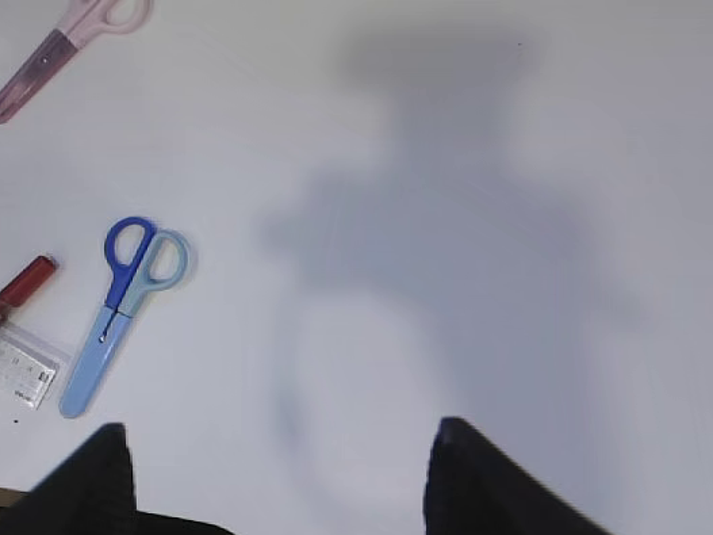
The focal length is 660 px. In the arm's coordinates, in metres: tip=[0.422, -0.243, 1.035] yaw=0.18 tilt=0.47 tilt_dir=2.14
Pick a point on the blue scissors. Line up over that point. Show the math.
Blue scissors: pixel (134, 281)
Going straight down, the gripper lands at: (353, 346)
Gap right in the picture ~ -0.124 m
Gap up in the picture ~ 0.038 m
Picture right, in the arm's axes = (cos(yaw), sin(yaw)) = (cos(0.18), sin(0.18)) = (0.984, 0.179)
Picture up, in the arm's axes = (-sin(yaw), cos(yaw)) = (-0.179, 0.984)
Move = gap right * picture right + gap up * picture up = -0.124 * (0.984, 0.179) + 0.038 * (-0.179, 0.984) = (-0.129, 0.015) m
New position = tip + move = (0.422, -0.243) + (-0.129, 0.015) = (0.293, -0.228) m
Distance to move = sqrt((-0.129)**2 + 0.015**2) = 0.130 m
Lined up to begin with (within 0.02 m)? 0.130 >= 0.02, so no
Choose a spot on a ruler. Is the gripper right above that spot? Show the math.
Ruler: pixel (11, 362)
Going straight down, the gripper lands at: (353, 346)
Gap right in the picture ~ -0.201 m
Gap up in the picture ~ -0.009 m
Picture right, in the arm's axes = (cos(yaw), sin(yaw)) = (cos(0.18), sin(0.18)) = (0.984, 0.179)
Picture up, in the arm's axes = (-sin(yaw), cos(yaw)) = (-0.179, 0.984)
Move = gap right * picture right + gap up * picture up = -0.201 * (0.984, 0.179) + (-0.009) * (-0.179, 0.984) = (-0.196, -0.045) m
New position = tip + move = (0.422, -0.243) + (-0.196, -0.045) = (0.226, -0.288) m
Distance to move = sqrt((-0.196)**2 + (-0.045)**2) = 0.201 m
Lined up (within 0.02 m)? 0.201 >= 0.02, so no
